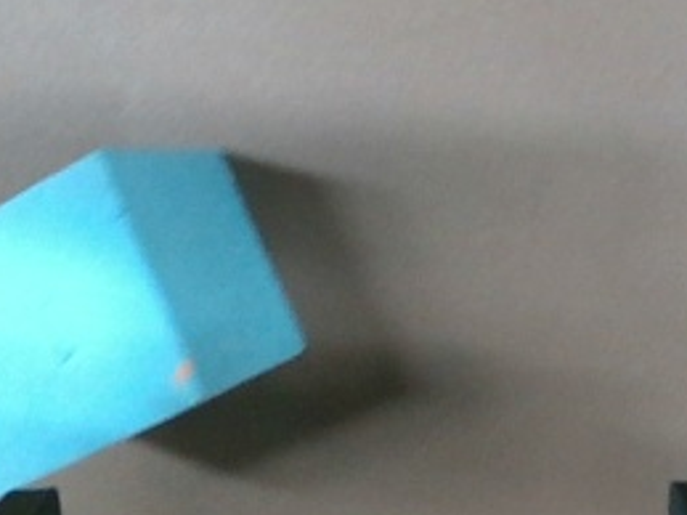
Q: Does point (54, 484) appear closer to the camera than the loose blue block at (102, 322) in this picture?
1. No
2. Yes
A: 1. No
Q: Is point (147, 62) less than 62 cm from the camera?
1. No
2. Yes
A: 2. Yes
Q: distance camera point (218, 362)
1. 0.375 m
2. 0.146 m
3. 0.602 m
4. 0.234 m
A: 4. 0.234 m
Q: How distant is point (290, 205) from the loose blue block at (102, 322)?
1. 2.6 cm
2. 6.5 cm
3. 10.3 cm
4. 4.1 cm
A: 2. 6.5 cm
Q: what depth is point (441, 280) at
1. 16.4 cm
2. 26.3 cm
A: 2. 26.3 cm
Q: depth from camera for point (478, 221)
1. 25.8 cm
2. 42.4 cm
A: 1. 25.8 cm
